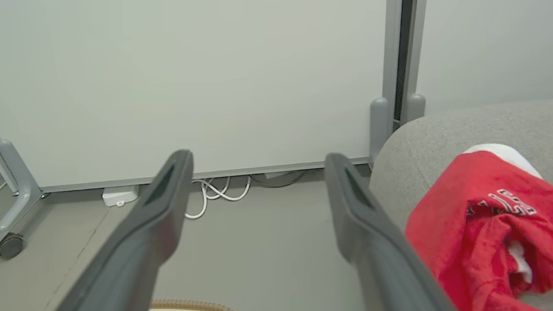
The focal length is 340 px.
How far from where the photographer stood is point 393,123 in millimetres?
826

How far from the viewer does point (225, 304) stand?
65.9 centimetres

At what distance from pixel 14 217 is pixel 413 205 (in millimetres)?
956

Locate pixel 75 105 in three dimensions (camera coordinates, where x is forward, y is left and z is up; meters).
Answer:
(0.777, 0.488, 0.121)

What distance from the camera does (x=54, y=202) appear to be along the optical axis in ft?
3.215

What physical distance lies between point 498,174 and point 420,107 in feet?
1.853

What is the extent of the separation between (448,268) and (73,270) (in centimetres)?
81.1

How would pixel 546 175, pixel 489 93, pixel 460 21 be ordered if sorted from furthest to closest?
pixel 489 93, pixel 460 21, pixel 546 175

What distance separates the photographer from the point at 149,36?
686mm

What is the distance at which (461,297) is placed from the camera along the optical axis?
0.226m

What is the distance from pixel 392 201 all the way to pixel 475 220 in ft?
0.612

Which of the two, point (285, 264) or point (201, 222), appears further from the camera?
point (201, 222)

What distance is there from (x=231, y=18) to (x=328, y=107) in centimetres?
29.5

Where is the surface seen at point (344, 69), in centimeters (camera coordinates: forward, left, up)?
(73.3, -14.7, 18.8)

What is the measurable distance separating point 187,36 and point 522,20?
2.244 feet

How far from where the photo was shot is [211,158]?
0.866 metres

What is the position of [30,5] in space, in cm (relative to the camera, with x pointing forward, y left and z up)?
(64.5, 51.0, 31.1)

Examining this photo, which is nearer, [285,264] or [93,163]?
[285,264]

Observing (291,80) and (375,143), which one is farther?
(375,143)

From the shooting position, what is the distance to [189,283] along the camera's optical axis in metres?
0.707

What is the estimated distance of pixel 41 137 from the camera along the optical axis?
0.829m

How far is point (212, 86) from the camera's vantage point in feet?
2.471

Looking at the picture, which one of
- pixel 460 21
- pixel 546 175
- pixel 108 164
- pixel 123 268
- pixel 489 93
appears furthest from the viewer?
pixel 108 164
